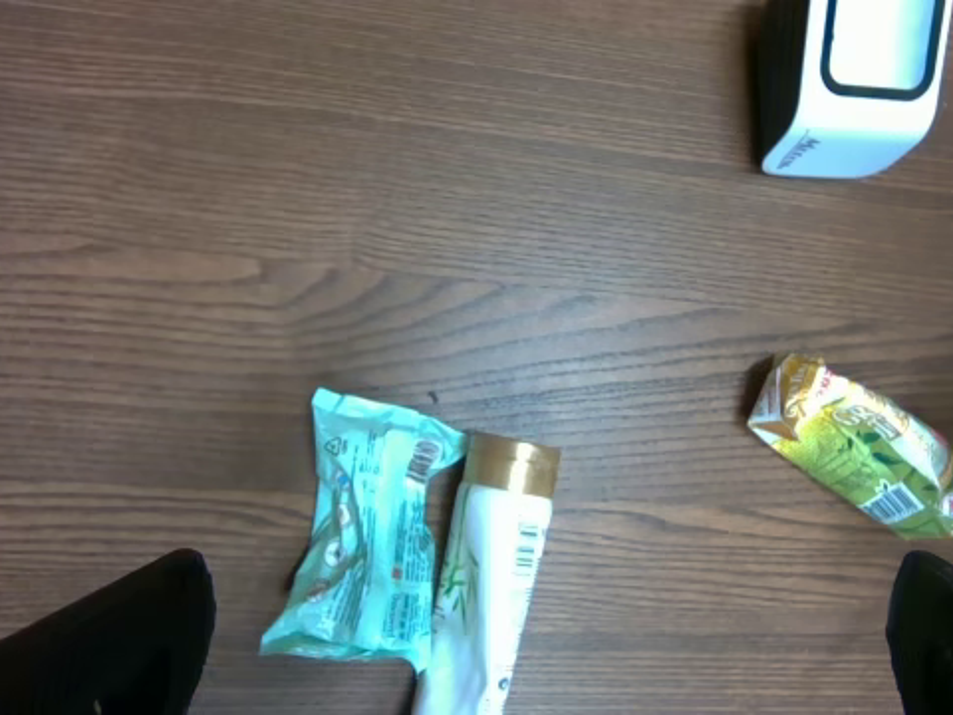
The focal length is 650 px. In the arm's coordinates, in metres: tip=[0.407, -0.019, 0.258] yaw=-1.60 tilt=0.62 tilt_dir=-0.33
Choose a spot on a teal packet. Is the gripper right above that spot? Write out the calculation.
Teal packet: pixel (354, 616)
Where the gripper would land: (438, 486)
Error right in the image ≈ -0.039 m
Error up in the image ≈ -0.060 m
Image right, in the arm's axes = (cos(yaw), sin(yaw)) = (cos(-1.60), sin(-1.60)) = (-0.029, -1.000)
Image up, in the arm's axes = (-sin(yaw), cos(yaw)) = (1.000, -0.029)
Move = error right · image right + error up · image up = -0.039 · (-0.029, -1.000) + (-0.060) · (1.000, -0.029) = (-0.059, 0.041) m
Goal = tip + move = (0.407, -0.019) + (-0.059, 0.041) = (0.348, 0.022) m
Distance to move = √((-0.059)² + 0.041²) = 0.072 m
Lined up (within 0.02 m)? 0.072 ≥ 0.02, so no
